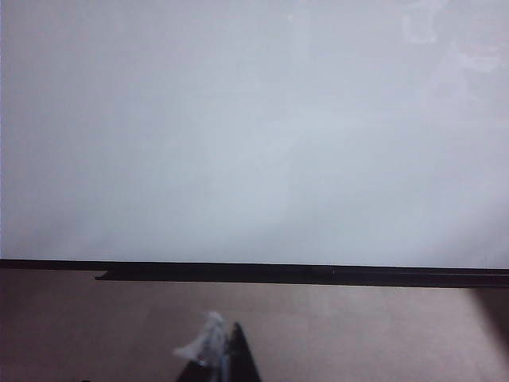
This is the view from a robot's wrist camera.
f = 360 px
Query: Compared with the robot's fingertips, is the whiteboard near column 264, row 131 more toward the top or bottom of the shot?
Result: top
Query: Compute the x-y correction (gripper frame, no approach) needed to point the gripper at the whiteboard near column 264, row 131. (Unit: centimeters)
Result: right: 1.0, down: 7.2
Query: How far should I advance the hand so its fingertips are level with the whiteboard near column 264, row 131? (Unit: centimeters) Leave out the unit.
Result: 36.3
